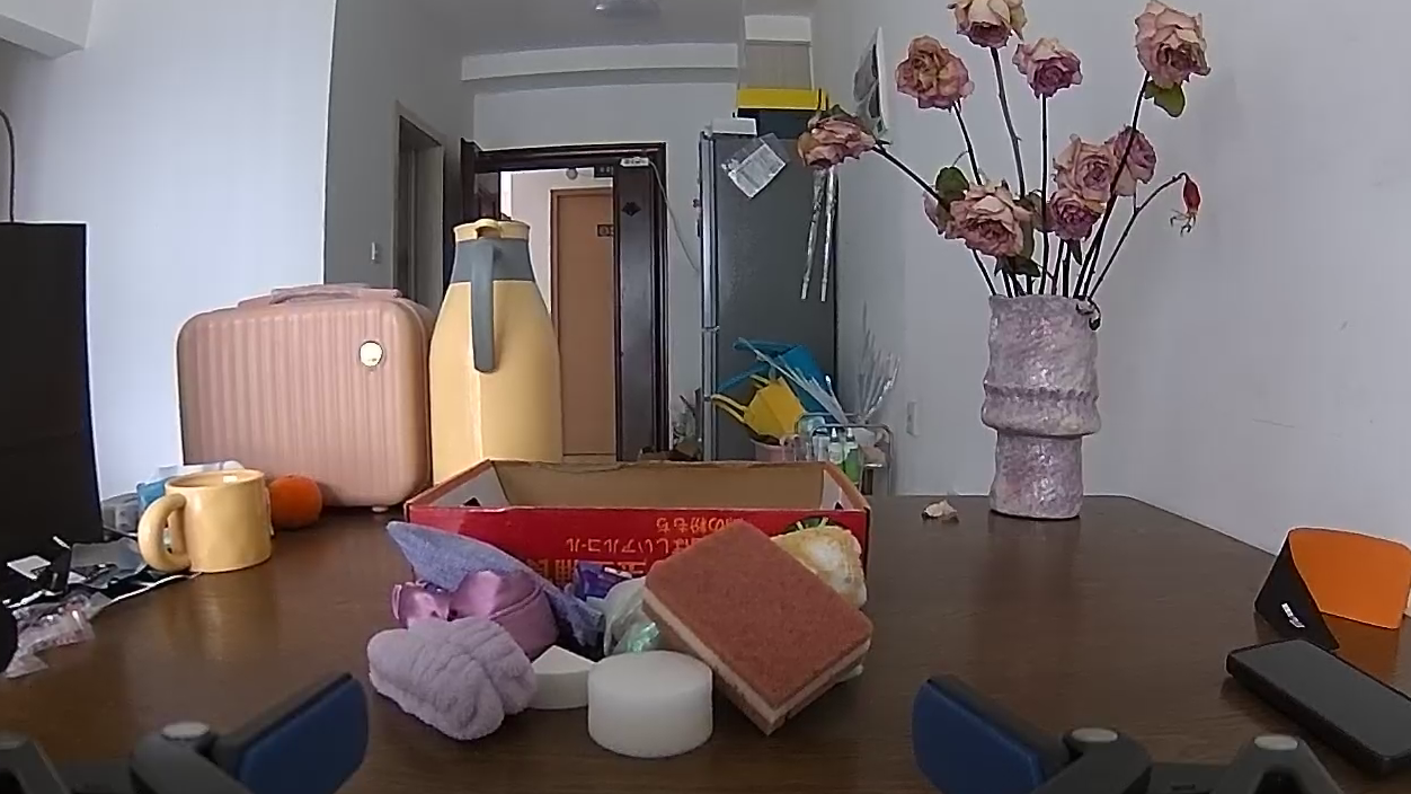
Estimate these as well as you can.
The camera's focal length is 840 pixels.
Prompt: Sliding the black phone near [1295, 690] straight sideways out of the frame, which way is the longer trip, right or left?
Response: left

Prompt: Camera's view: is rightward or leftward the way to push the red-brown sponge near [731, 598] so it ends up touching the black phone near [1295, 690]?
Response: rightward

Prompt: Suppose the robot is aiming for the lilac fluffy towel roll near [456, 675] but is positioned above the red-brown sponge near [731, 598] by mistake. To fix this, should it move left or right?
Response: left

